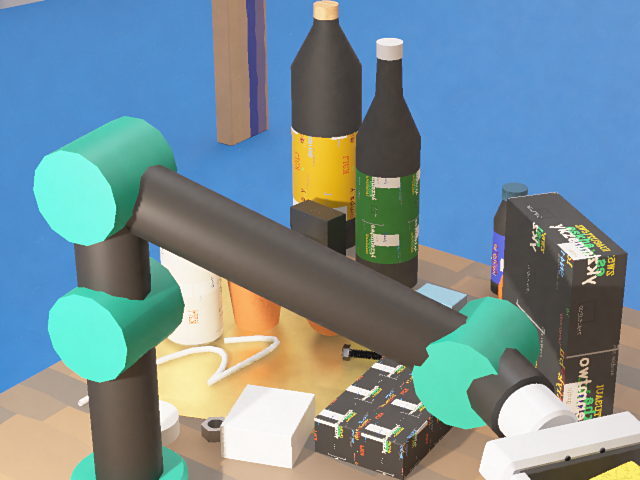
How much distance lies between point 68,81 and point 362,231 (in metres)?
2.773

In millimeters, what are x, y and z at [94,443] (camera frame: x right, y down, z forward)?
(-202, 183, 1273)

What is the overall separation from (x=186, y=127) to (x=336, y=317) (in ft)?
9.178

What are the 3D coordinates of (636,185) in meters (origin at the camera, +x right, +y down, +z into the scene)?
(0.788, -0.136, 3.530)

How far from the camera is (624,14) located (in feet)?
16.063

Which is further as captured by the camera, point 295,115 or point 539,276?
point 295,115

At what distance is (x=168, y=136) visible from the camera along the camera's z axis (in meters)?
3.862

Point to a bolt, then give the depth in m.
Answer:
[358, 353], 1.549 m

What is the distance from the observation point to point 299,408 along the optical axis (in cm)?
139.7

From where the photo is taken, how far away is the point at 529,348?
3.982 feet

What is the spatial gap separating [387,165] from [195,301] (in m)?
0.272

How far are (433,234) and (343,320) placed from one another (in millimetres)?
2113

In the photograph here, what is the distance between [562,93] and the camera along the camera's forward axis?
4158 millimetres

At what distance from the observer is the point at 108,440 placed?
1.256 meters

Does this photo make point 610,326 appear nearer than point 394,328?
No

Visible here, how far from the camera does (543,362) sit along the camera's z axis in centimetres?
140.3

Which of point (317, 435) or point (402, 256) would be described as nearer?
point (317, 435)

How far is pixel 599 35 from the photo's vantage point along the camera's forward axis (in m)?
4.676
